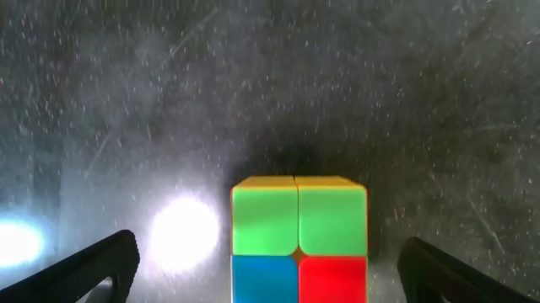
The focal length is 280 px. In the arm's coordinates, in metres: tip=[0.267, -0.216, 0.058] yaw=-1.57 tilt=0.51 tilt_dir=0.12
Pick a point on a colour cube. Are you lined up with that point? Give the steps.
Colour cube: pixel (299, 259)
Where the gripper would land: (269, 238)
Gap right in the image ≈ 0.011 m
Gap up in the image ≈ -0.006 m
Image right, in the arm's axes = (cos(yaw), sin(yaw)) = (cos(-1.57), sin(-1.57)) = (0.001, -1.000)
Image up, in the arm's axes = (-sin(yaw), cos(yaw)) = (1.000, 0.001)
Move = gap right × image right + gap up × image up = 0.011 × (0.001, -1.000) + (-0.006) × (1.000, 0.001) = (-0.006, -0.011) m
New position = tip + move = (0.267, -0.216) + (-0.006, -0.011) = (0.261, -0.227) m
Length of the move = √((-0.006)² + (-0.011)²) = 0.013 m
Lined up (within 0.02 m)? 0.013 < 0.02, so yes
